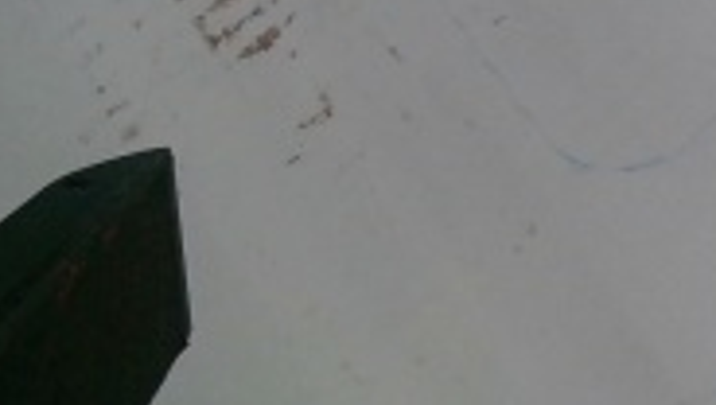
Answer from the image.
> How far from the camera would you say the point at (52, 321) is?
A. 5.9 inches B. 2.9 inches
B
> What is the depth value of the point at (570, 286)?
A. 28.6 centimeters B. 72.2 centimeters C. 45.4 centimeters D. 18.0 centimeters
A
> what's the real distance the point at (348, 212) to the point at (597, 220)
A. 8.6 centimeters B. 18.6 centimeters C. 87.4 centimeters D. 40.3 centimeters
A
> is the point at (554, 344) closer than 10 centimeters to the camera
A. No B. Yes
A
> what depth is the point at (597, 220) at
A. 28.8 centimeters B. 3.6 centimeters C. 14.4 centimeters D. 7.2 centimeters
A
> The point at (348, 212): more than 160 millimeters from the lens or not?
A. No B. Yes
B
